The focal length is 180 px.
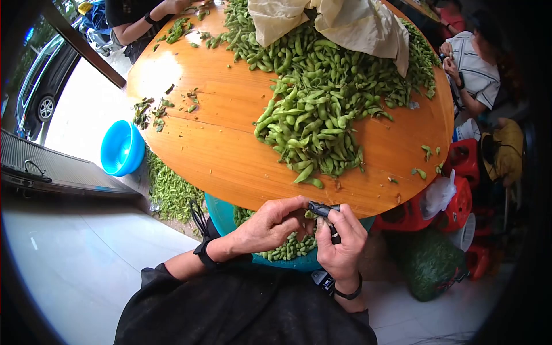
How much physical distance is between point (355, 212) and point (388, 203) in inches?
3.31

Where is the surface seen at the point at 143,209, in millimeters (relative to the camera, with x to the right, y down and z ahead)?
(-889, 334, 1015)

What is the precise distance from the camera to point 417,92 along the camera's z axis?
35.1 centimetres

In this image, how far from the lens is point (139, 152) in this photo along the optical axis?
3.177 feet

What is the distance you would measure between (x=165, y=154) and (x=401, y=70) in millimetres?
573

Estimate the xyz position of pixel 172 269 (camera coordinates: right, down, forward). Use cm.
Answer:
(-17.5, 19.6, 24.7)

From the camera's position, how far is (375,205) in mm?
303

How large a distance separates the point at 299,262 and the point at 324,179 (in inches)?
8.58

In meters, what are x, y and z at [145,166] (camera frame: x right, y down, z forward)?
(-0.880, 0.030, 1.062)

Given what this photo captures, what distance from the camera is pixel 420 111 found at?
0.341 metres

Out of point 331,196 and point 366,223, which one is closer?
point 331,196

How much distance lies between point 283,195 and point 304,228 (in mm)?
72

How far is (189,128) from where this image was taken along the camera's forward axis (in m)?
0.337

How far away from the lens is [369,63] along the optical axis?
0.313 meters

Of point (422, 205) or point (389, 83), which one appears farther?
point (422, 205)

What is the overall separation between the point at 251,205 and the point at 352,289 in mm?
243

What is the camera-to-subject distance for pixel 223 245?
0.236 metres

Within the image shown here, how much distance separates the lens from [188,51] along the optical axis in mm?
385

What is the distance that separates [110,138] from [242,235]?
4.375 ft

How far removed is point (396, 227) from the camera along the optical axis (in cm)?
79.7

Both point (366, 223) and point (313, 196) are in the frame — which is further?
point (366, 223)

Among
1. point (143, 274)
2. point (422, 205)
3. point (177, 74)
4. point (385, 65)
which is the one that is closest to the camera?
point (143, 274)

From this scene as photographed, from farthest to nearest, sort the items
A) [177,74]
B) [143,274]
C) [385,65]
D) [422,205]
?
1. [422,205]
2. [177,74]
3. [385,65]
4. [143,274]
